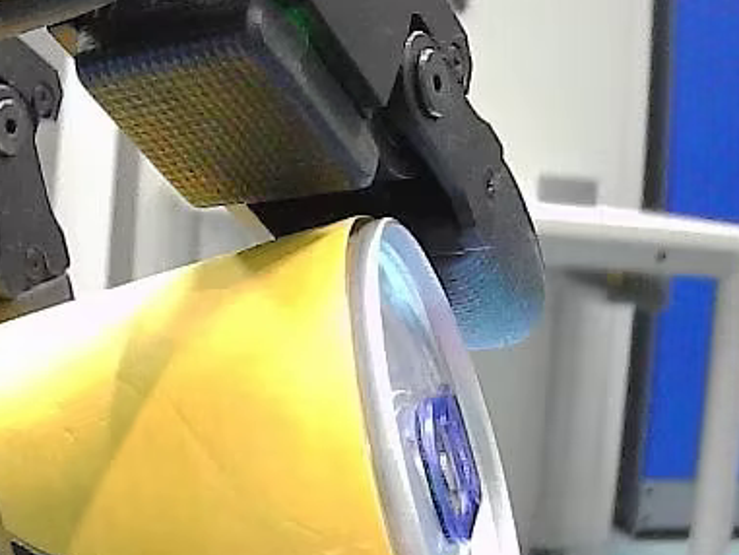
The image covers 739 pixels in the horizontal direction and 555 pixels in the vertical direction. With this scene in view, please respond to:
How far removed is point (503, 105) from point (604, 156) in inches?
9.14

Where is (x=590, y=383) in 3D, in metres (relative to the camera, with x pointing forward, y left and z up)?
(2.557, -0.436, -0.205)

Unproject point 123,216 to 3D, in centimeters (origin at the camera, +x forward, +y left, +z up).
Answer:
(261.5, 49.4, 12.6)

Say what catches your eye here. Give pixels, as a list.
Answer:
- can [208,480]

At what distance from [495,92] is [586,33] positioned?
22.8 cm

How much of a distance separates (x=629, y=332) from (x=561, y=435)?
0.25 meters

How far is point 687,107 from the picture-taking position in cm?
255.6

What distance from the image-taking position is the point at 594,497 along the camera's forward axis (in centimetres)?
258.6

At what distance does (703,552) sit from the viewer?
1.81 m

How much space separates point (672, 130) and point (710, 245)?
873 mm

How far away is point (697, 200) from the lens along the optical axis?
2.58 metres

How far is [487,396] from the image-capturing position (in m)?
2.52

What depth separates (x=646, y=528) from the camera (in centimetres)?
262.8

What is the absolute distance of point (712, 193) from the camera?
2591mm

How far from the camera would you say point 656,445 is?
102.52 inches
